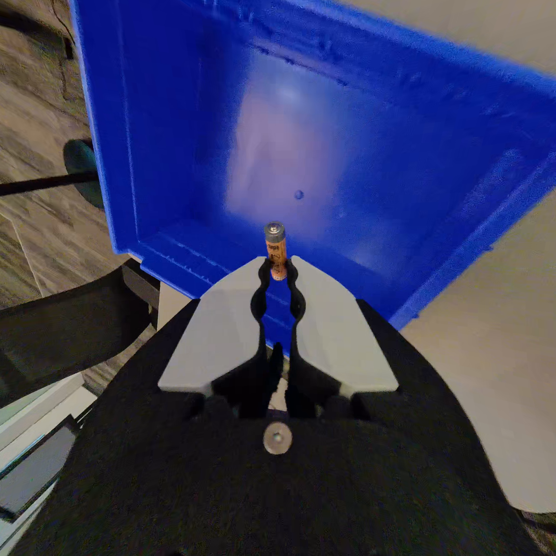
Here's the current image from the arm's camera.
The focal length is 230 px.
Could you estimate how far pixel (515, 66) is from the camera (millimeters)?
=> About 84 mm
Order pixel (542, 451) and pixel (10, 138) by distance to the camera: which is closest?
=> Pixel (542, 451)
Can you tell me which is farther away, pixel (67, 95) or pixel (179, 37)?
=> Pixel (67, 95)
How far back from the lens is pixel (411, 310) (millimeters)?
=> About 203 mm
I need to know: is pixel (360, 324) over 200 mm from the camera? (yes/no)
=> No
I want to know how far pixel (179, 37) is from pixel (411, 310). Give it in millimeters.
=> About 290 mm
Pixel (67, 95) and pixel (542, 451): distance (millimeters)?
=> About 2054 mm
